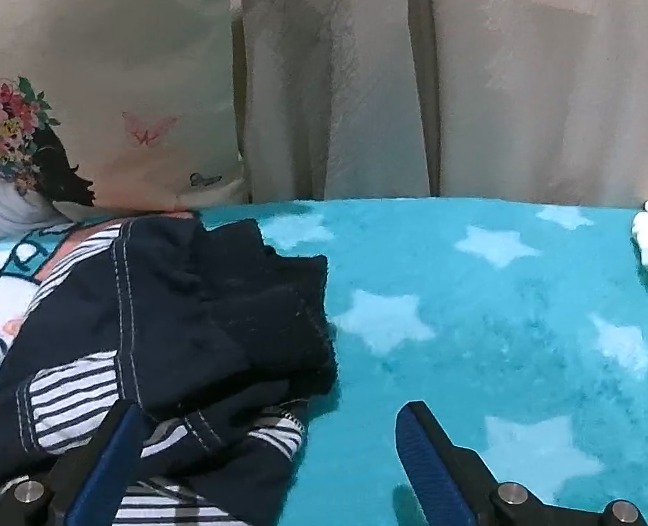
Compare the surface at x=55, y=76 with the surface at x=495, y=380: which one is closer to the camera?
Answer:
surface at x=495, y=380
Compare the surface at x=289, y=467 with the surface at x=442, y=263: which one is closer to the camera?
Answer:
surface at x=289, y=467
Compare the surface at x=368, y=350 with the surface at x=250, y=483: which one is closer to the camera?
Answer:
surface at x=250, y=483
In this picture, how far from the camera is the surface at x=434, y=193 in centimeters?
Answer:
38.9
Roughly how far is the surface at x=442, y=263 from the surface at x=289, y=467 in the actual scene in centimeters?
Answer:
18.0
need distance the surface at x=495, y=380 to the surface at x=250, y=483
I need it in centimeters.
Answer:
12.9
